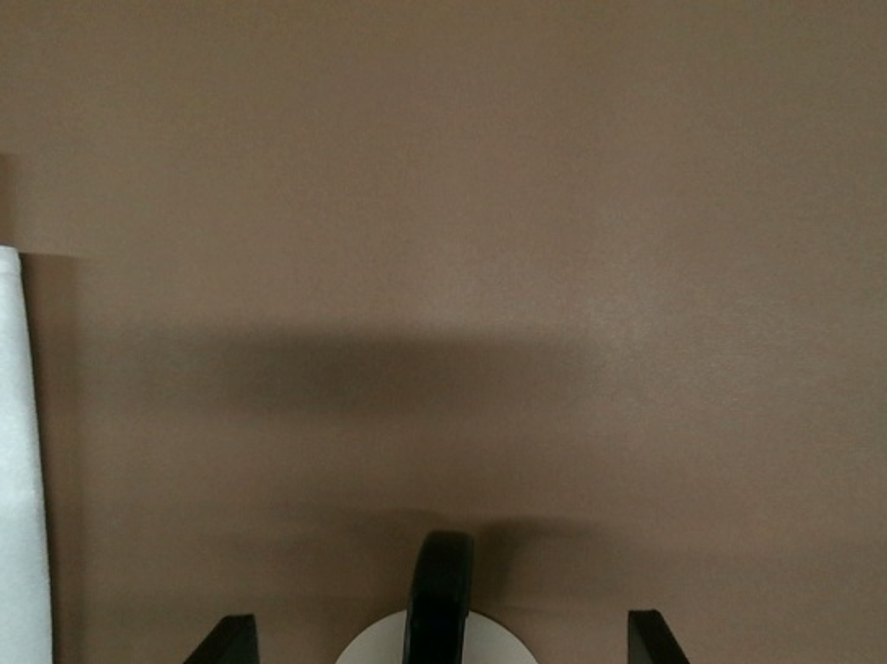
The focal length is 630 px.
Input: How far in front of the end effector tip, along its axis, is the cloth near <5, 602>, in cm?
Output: 7.6 centimetres more.
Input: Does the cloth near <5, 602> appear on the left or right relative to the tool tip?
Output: Left for the cloth near <5, 602>.
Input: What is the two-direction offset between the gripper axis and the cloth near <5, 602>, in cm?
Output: The gripper should go 17.4 centimetres left and 3.0 centimetres down.
